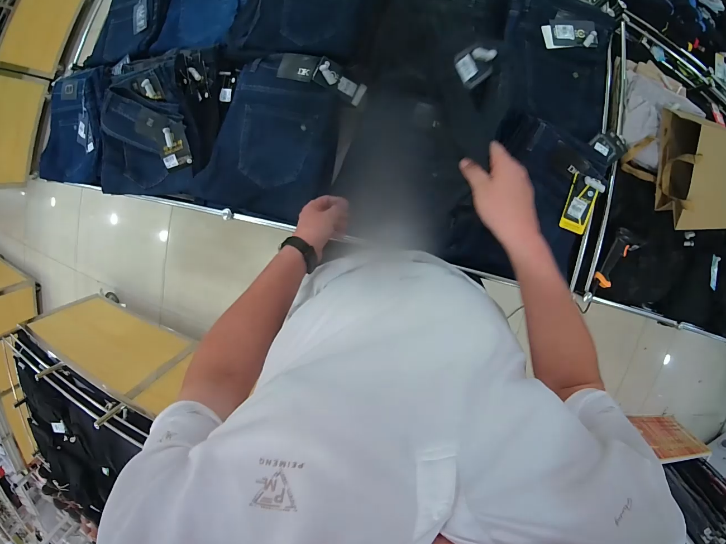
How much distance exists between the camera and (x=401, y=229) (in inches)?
31.32

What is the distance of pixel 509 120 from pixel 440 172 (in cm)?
19.4

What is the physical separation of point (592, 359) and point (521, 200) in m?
0.221

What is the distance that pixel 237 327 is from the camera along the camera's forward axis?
0.415m

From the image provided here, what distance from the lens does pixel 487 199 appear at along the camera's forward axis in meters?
0.382

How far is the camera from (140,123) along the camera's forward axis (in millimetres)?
598

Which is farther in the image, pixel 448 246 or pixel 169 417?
pixel 448 246

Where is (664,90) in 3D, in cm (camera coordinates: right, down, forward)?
(71.5, -43.5, 49.1)

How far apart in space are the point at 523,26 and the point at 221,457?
31.72 inches

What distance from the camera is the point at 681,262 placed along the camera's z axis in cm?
61.6

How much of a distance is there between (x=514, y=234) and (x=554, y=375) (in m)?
0.182

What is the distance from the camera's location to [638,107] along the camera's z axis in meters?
0.523

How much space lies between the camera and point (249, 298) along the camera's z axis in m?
0.444

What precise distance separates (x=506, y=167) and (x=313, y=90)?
0.425 meters

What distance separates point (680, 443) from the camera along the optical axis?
1.023 metres

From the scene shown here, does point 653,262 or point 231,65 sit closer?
point 653,262

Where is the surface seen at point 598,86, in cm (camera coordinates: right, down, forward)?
(51.8, -41.1, 54.4)

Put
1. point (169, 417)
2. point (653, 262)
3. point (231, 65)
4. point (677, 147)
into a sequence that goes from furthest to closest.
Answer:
point (231, 65), point (653, 262), point (677, 147), point (169, 417)

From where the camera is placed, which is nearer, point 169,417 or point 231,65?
point 169,417

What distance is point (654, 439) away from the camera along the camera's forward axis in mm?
1095

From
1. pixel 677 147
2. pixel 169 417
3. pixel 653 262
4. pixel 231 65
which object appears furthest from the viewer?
pixel 231 65

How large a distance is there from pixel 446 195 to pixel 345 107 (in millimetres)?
299

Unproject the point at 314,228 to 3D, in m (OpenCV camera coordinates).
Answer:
(-0.076, -0.067, 0.528)
